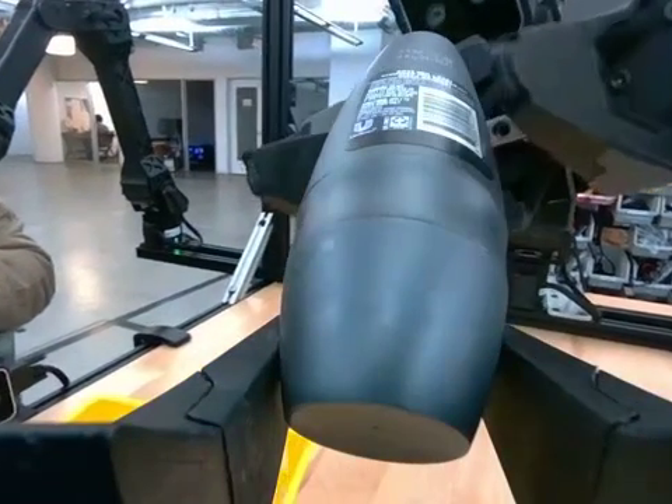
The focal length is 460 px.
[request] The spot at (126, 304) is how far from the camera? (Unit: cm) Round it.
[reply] 271 cm, roughly.
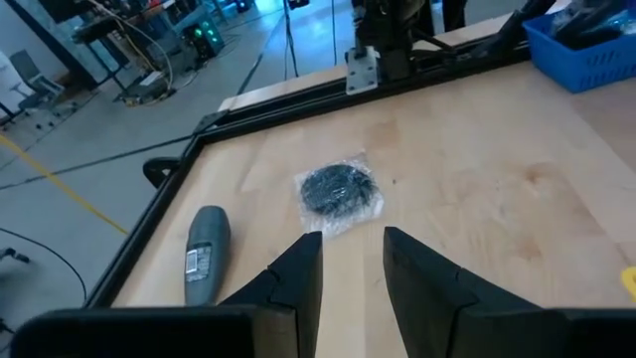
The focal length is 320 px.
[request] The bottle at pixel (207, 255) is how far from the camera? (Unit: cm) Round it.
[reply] 33 cm, roughly.
